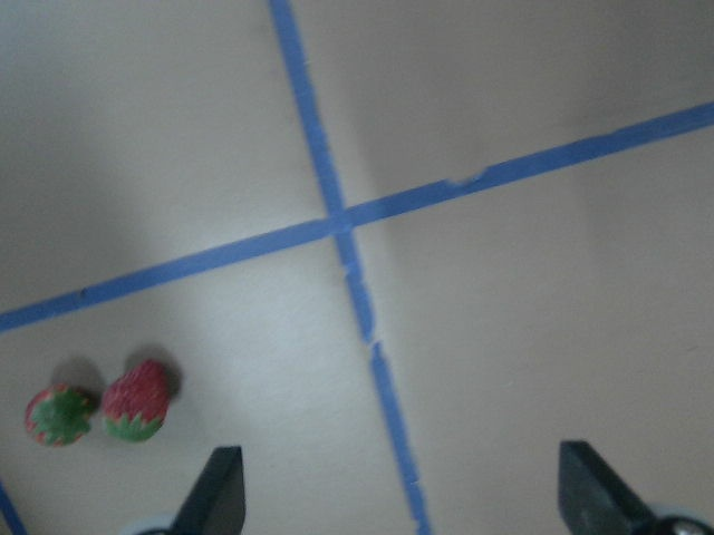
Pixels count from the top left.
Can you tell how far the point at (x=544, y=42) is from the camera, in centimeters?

22.3 centimeters

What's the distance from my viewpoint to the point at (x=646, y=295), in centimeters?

24.9 centimeters

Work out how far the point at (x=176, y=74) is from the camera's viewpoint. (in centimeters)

23.6 centimeters

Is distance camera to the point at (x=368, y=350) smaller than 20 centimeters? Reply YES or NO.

NO

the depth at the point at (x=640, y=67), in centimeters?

22.3 centimeters

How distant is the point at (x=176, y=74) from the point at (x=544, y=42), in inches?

6.5 inches

